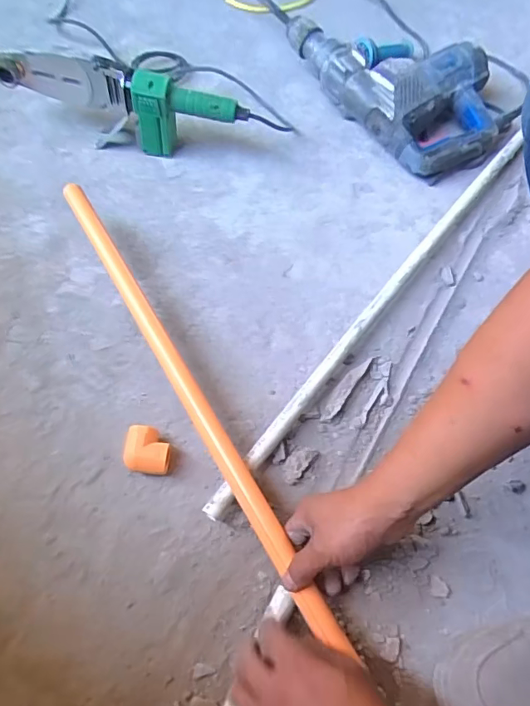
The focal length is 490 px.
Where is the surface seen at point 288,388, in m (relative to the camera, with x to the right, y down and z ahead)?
(0.030, 0.045, 0.623)

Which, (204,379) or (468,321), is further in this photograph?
(468,321)

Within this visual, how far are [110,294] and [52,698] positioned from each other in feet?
1.523

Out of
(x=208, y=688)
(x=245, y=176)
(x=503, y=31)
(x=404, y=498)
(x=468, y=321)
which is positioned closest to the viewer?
(x=404, y=498)

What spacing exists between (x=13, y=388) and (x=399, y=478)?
462 millimetres

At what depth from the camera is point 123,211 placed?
0.752 metres

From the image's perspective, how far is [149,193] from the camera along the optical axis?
0.773 metres

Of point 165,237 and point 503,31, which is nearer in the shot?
point 165,237

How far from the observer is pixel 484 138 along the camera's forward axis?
822mm

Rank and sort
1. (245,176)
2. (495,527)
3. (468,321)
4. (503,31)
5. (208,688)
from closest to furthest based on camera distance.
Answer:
(208,688) < (495,527) < (468,321) < (245,176) < (503,31)

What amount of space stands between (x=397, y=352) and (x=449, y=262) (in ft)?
0.601

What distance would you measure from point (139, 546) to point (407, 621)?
291mm

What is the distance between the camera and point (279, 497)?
55.1 cm

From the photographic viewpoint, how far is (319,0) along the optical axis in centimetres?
106.4

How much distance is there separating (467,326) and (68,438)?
0.550 meters

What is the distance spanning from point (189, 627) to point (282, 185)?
2.090ft

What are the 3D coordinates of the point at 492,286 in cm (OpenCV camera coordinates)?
(34.1, -9.9, 73.3)

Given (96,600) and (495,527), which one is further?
(495,527)

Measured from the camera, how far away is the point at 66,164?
78.4 cm

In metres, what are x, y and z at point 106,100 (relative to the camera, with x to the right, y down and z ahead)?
(-0.242, -0.386, 0.753)

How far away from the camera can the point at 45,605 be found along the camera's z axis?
485 millimetres

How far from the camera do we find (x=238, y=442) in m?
0.584

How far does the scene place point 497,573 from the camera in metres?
0.528
